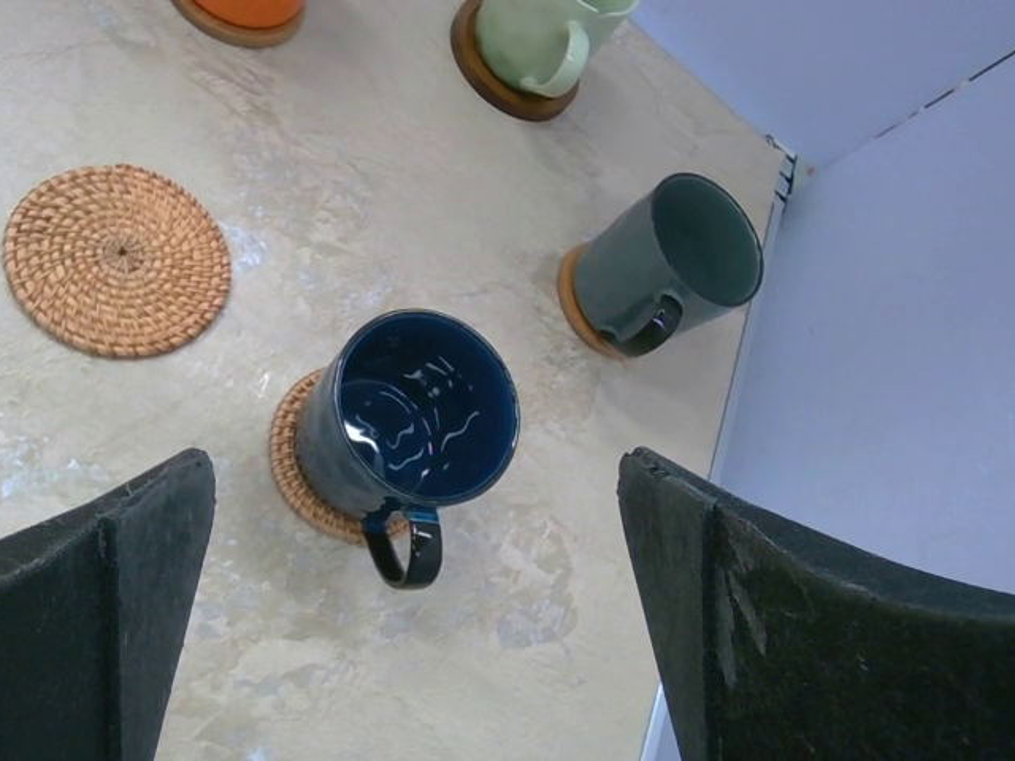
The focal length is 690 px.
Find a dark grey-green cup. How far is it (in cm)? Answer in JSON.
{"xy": [646, 294], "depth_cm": 41.0}
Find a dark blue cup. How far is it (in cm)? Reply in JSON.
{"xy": [408, 424], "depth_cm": 37.9}
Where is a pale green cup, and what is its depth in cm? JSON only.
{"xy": [538, 35], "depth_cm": 45.5}
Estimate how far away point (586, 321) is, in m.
0.466
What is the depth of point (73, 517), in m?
0.104
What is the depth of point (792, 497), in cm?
45.9
